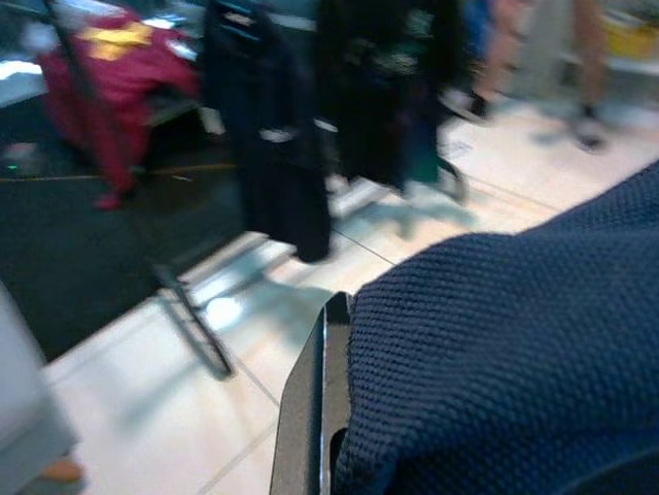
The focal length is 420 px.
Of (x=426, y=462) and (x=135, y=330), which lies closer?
(x=426, y=462)

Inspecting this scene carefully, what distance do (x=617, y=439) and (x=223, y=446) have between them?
0.977 m

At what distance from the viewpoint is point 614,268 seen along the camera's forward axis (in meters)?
0.063

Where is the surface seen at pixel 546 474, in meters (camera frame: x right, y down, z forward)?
(0.031, 0.034, 0.060)

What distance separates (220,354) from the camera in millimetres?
1031

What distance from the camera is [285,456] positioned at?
0.068 m

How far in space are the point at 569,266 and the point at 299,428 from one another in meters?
0.050

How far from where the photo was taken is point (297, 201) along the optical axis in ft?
3.098

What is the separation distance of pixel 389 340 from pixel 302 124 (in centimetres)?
83.2

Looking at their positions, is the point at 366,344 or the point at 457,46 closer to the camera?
the point at 366,344

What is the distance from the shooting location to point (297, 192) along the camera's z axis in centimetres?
93.2

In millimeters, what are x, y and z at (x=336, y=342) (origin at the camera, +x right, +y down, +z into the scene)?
(1, 18, 75)

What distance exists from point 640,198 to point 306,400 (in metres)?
0.071

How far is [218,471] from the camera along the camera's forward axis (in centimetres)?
86.6

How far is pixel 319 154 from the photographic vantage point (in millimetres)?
888

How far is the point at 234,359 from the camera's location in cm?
105.1

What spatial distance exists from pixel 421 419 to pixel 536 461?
0.059ft

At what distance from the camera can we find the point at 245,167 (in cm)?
92.5

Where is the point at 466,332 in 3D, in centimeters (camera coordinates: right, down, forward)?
(2.1, 1.4, 6.4)

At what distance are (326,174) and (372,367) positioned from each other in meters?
0.873
